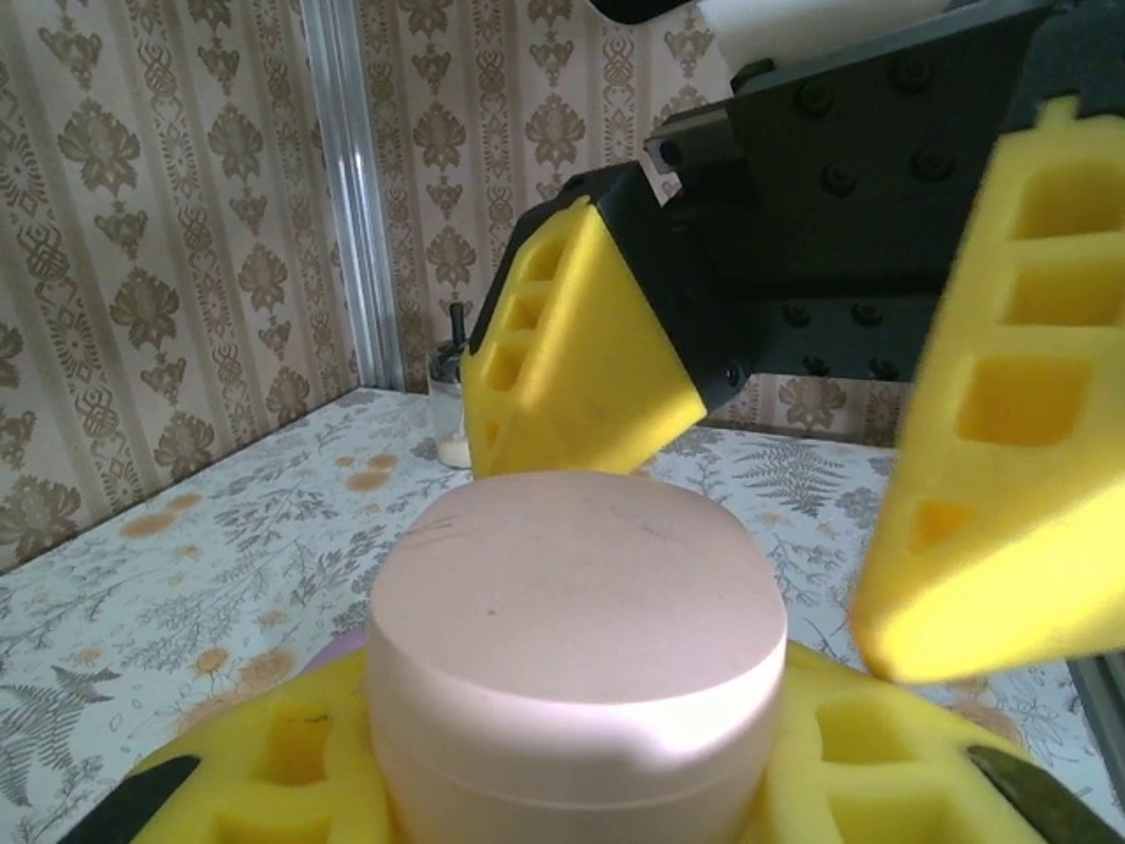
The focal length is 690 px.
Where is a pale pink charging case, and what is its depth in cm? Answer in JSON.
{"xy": [575, 637], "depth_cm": 5.4}
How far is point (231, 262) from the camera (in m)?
0.69
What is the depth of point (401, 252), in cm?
84.3
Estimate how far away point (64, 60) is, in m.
0.53
